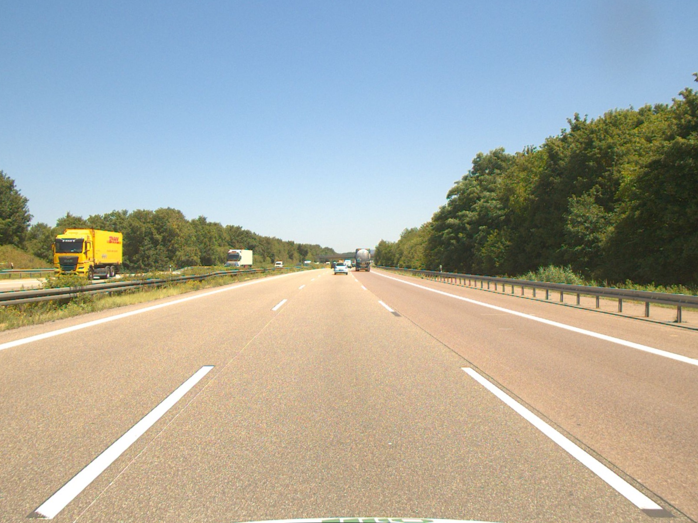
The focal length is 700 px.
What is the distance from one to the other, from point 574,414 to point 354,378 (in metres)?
3.07

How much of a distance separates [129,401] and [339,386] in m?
2.52

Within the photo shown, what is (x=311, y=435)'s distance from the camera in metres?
6.26

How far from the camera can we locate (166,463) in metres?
5.46

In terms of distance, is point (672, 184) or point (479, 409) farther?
point (672, 184)

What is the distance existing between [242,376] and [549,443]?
15.0 feet

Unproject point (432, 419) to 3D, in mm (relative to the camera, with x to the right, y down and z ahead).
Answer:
(828, 1503, 7023)

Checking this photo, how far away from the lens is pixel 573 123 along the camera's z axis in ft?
196

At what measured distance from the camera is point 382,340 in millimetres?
14164

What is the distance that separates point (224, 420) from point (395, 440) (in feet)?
5.76

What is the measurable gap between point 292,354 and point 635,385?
5.31 metres

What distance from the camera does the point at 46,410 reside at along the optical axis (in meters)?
7.14

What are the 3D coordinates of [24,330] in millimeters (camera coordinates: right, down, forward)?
(-7181, 1460, 15510)

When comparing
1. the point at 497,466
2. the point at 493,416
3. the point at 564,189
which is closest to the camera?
the point at 497,466

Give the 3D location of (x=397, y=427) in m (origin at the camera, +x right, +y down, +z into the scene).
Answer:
(0.45, 1.49, 6.65)

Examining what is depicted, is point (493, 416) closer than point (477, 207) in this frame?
Yes

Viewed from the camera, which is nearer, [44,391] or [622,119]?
[44,391]

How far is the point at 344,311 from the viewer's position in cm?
2197

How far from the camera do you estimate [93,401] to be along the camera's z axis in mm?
7593

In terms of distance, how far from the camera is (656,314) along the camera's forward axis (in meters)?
22.4

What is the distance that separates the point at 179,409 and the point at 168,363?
318 cm

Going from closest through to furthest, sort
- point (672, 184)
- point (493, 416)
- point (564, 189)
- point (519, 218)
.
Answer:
point (493, 416), point (672, 184), point (564, 189), point (519, 218)

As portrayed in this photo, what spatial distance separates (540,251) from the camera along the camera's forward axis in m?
56.6
